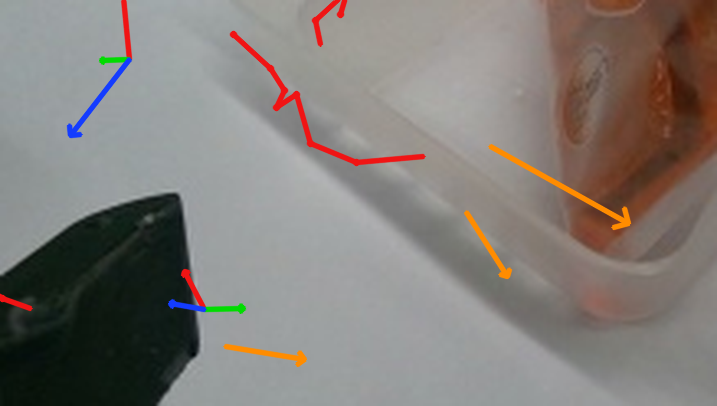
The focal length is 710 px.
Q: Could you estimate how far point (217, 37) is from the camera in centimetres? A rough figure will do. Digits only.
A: 37
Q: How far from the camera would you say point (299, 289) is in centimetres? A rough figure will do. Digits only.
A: 27
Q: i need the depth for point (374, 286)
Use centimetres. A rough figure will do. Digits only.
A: 27
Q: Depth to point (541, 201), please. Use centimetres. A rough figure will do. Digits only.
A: 27
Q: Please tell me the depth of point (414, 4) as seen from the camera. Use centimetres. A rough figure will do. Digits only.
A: 31
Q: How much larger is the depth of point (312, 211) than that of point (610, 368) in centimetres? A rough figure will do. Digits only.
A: 7
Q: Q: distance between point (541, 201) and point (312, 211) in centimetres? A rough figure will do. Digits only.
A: 9
